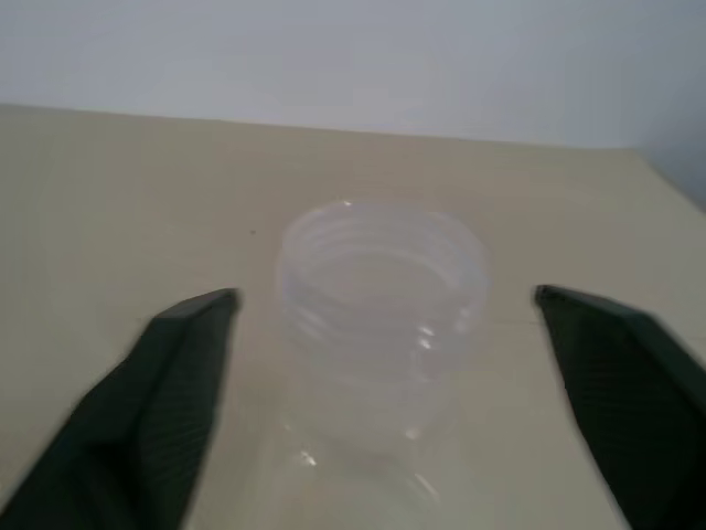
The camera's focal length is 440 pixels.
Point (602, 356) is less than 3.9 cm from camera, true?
no
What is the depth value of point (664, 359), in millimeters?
That's 65 mm.
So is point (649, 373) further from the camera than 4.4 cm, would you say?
yes
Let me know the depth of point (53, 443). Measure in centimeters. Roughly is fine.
About 6 cm.
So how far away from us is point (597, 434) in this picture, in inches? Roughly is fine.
3 in or so.
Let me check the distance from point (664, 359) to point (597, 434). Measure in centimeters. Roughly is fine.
Somewhere around 2 cm.
